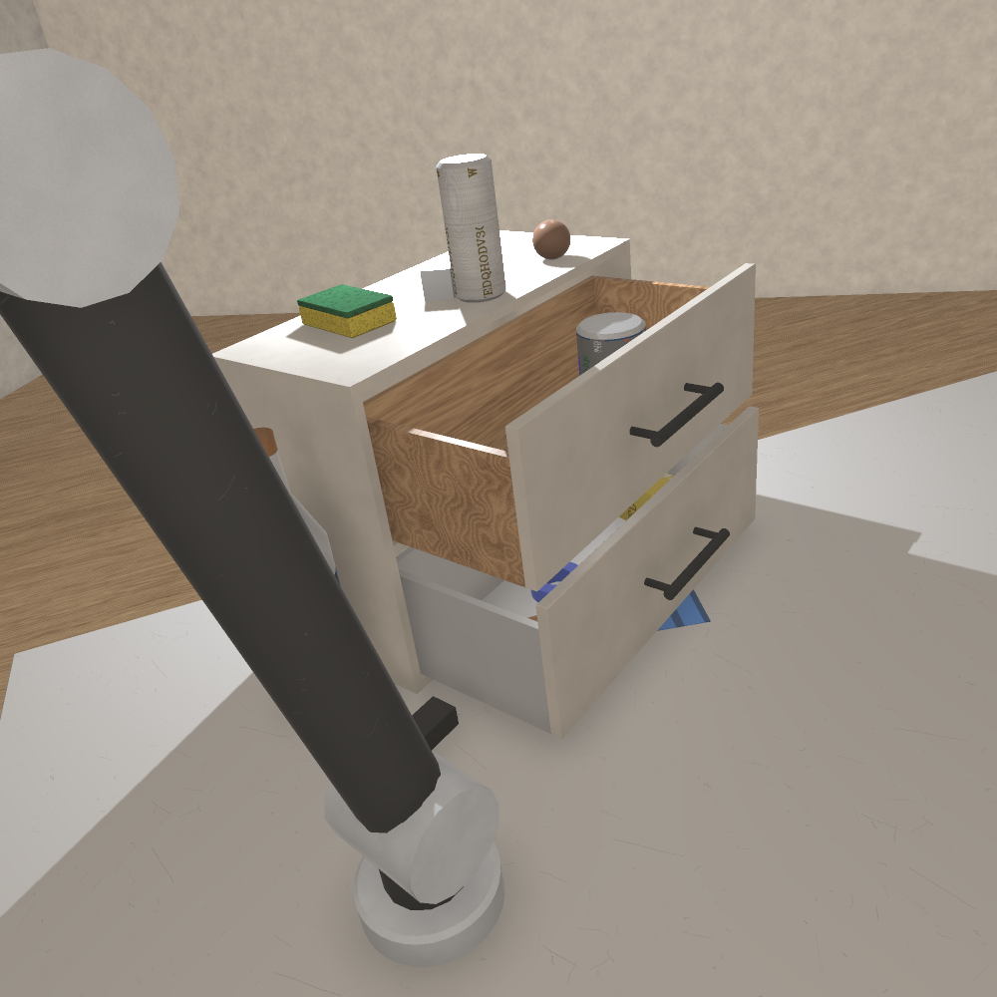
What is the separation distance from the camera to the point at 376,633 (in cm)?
89.0

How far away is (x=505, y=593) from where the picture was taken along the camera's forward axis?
1.005m

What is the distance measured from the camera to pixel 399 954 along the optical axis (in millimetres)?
639

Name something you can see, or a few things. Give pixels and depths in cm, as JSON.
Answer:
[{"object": "ball", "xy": [551, 239], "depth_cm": 95.8}, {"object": "block", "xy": [437, 281], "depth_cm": 89.6}]

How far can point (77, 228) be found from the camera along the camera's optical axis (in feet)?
1.056

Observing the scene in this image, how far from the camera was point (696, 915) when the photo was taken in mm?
654

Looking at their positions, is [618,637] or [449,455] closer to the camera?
[449,455]

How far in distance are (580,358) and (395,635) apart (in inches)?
13.88

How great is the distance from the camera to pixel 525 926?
66.3 centimetres

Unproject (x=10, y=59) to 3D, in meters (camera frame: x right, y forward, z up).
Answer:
(-0.162, 0.292, 0.146)

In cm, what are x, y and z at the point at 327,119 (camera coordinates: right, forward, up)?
(-78.4, 402.8, 173.9)

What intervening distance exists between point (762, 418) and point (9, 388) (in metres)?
3.319

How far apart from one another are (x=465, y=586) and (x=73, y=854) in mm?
446

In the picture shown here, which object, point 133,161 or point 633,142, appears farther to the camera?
point 633,142

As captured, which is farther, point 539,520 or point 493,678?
point 493,678

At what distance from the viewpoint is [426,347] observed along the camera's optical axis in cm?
79.1

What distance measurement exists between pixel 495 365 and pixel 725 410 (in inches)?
10.00

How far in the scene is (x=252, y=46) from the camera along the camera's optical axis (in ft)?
12.942
